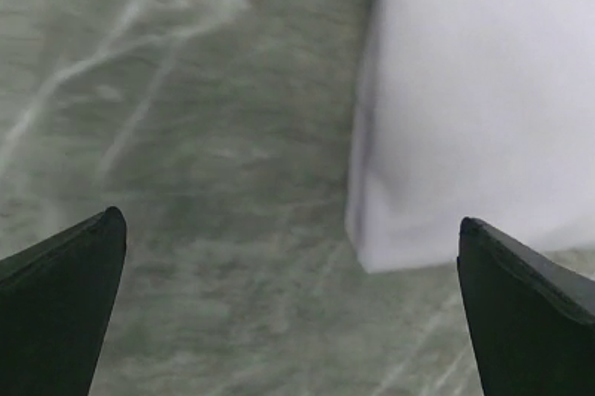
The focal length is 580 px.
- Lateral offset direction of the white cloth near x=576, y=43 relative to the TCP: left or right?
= right
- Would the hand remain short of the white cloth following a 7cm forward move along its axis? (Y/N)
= Y
